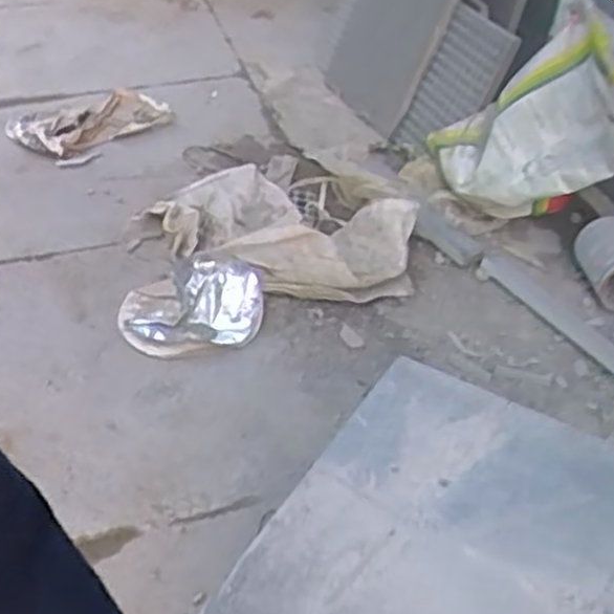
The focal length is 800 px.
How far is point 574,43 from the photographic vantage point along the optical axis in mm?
1205

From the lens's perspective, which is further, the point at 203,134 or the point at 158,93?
the point at 158,93

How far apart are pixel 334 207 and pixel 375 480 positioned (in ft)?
2.71

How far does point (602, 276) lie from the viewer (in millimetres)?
1165

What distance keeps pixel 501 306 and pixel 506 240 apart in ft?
0.52

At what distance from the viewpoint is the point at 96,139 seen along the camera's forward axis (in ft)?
5.15

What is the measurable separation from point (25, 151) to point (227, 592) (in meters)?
1.26

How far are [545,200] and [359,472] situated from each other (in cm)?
79.3

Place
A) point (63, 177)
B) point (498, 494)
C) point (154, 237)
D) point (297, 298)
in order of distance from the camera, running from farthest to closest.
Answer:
1. point (63, 177)
2. point (154, 237)
3. point (297, 298)
4. point (498, 494)

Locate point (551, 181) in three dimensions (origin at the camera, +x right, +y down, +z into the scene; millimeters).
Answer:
(370, -189, 1211)

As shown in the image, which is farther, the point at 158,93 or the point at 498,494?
the point at 158,93

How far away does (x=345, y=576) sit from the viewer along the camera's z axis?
535mm

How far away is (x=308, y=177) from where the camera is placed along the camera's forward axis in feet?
4.51

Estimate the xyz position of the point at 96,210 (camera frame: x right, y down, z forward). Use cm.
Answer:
(-38.4, -17.7, 146.8)

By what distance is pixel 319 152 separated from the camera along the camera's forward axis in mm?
1391

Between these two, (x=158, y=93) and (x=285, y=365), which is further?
(x=158, y=93)

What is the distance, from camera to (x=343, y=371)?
1.10 meters

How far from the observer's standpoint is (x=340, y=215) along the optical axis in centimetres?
135.2

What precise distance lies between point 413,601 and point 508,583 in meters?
0.07

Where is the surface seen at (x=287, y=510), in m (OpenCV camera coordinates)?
(-0.014, 0.147, 0.575)

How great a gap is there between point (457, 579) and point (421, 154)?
37.46 inches

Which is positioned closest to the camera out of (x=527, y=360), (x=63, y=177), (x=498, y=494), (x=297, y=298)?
(x=498, y=494)

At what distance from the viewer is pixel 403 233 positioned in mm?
1230
